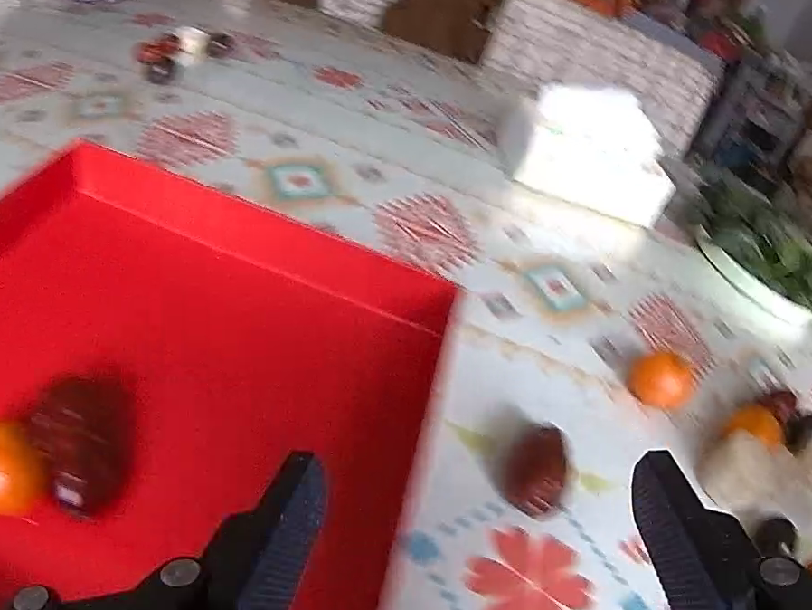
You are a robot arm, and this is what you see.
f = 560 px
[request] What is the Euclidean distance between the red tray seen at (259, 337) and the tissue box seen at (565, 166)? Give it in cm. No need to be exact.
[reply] 30cm.
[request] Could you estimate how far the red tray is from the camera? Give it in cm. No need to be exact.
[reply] 24cm.
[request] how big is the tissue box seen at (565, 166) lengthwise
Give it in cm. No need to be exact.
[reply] 17cm.
